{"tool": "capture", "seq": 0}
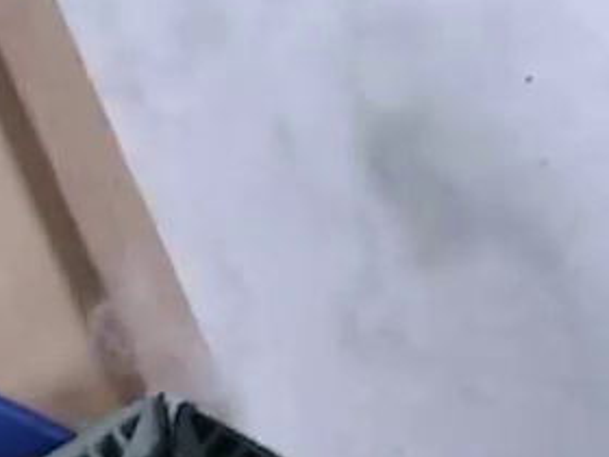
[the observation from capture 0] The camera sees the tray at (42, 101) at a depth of 14 centimeters.
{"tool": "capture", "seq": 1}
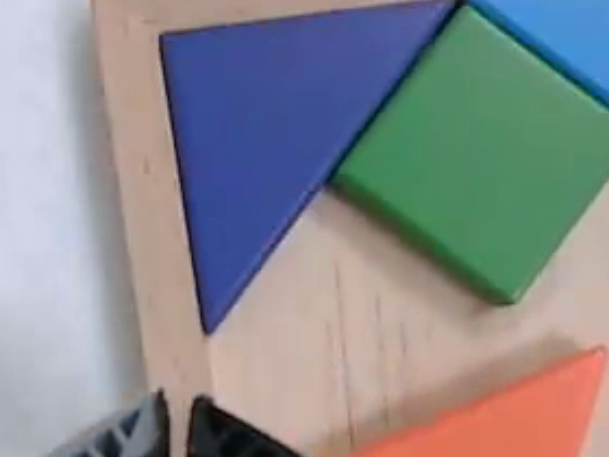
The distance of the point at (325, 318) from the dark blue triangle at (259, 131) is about 3 centimeters.
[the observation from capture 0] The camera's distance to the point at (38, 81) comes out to 14 centimeters.
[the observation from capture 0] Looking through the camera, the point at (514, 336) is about 15 centimeters away.
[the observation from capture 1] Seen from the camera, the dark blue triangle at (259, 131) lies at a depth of 15 centimeters.
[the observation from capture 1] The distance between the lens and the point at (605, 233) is 17 centimeters.
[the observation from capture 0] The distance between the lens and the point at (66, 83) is 14 centimeters.
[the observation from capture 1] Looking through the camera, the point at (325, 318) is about 16 centimeters away.
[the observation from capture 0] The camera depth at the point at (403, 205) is 15 centimeters.
